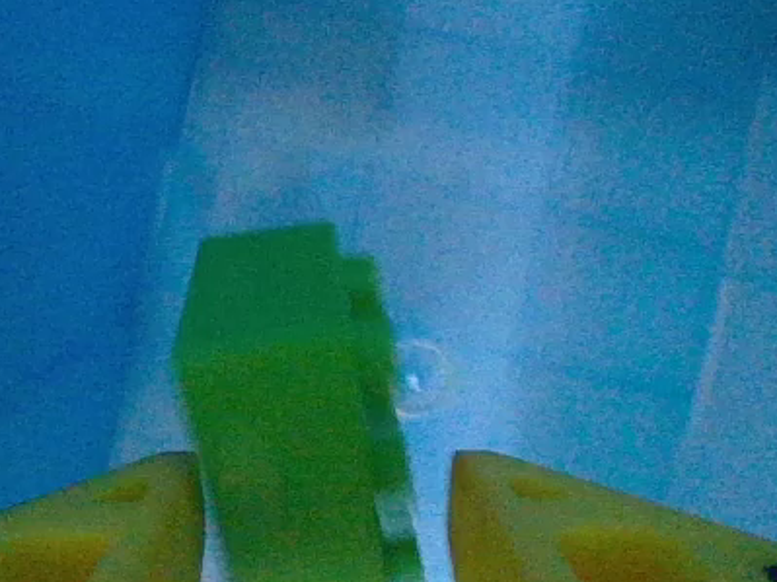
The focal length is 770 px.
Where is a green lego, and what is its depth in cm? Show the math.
Pixel: (283, 452)
Opposite edges: (202, 465), (403, 440)
Size in the image = sqrt((403 - 202)**2 + (465 - 440)**2) = 203 px
Actual size ~ 2.1 cm
Depth = focal length * actual size / size in the image = 770 * 2.1 / 203 = 8.0 cm
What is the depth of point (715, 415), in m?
0.16
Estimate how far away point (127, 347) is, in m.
0.16
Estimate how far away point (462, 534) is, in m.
0.09
